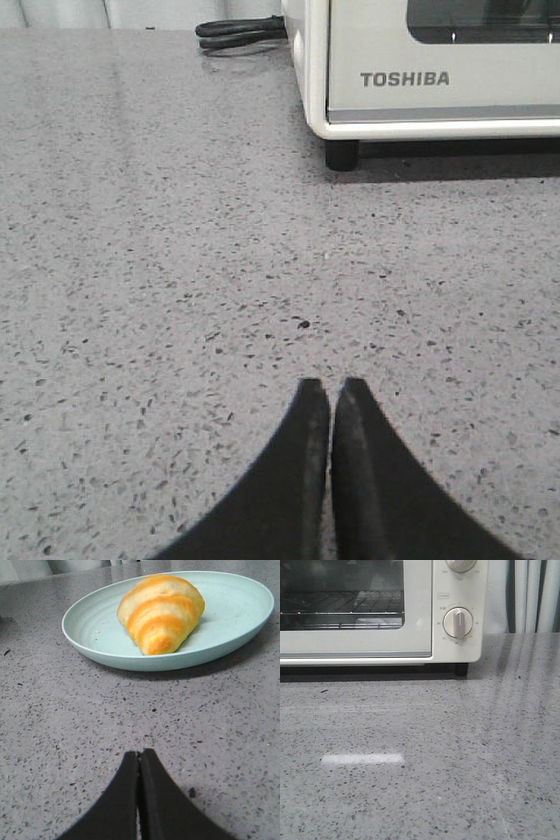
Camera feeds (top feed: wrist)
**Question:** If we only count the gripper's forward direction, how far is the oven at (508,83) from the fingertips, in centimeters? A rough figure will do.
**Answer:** 17 centimeters from the fingertips.

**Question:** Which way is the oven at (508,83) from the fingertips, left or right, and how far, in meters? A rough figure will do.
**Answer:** From here, 0.08 meters right.

